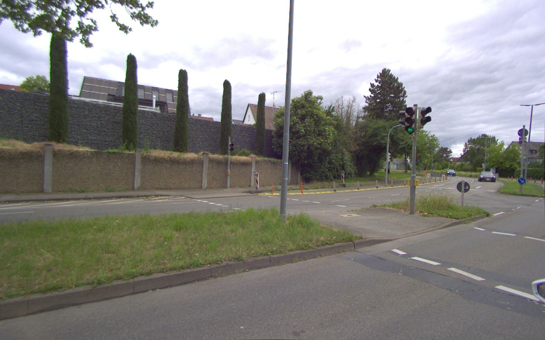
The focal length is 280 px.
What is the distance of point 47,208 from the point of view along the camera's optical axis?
9.74 m

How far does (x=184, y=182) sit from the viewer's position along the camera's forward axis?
1788 cm

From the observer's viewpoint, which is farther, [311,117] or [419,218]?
[311,117]

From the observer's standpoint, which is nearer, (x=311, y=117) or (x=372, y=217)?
(x=372, y=217)

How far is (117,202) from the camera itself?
38.2ft

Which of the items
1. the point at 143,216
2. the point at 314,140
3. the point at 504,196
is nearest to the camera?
the point at 143,216

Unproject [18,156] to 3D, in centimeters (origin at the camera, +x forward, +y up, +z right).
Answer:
(1311, 71, -1199)

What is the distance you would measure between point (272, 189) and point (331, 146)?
29.2ft

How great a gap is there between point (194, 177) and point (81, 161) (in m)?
6.11

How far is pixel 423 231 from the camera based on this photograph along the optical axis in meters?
7.14

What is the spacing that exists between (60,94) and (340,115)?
82.7ft

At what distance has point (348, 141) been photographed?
111 feet

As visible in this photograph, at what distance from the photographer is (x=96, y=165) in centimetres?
1495

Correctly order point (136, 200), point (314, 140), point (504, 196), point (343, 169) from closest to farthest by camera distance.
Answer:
point (136, 200), point (504, 196), point (314, 140), point (343, 169)

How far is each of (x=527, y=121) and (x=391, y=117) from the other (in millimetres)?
13829

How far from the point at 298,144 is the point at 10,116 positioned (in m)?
18.1

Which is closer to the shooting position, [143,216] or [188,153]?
[143,216]

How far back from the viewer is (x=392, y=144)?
35.2 metres

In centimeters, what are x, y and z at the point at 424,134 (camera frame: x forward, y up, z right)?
(6836, 895, 3671)

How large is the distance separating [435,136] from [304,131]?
57.7 metres

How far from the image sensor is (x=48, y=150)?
13718 mm

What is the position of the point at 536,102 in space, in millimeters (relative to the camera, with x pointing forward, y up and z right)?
(28376, 6772, 26581)

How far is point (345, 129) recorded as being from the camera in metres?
33.4
